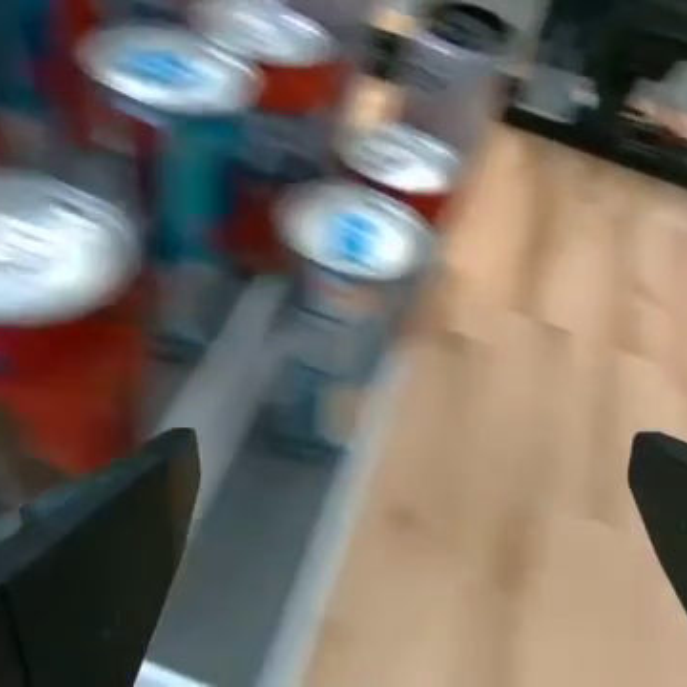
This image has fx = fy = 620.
[request] Which horizontal direction in the frame leads the blue-tabbed can near x=174, y=83 to the red cola can near x=4, y=254?
1: right
2: left
[reply] 2
[request] Considering only the image's vertical axis, to reach the red cola can near x=4, y=254, which way does the blue-tabbed can near x=174, y=83 need to move?
1: down
2: up
[reply] 1
